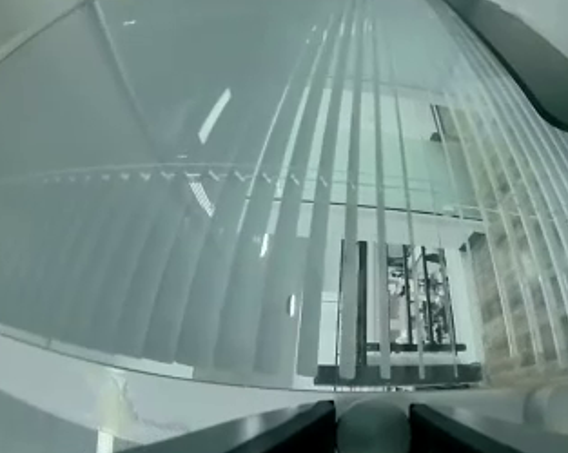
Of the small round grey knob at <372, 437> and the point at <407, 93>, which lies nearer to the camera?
the small round grey knob at <372, 437>

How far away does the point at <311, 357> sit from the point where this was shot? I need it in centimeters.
13.1 cm

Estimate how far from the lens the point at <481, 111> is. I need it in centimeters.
23.3 cm

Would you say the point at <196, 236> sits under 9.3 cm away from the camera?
nope

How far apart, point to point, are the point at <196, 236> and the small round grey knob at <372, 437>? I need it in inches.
6.2 in

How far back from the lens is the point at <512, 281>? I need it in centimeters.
13.0 cm

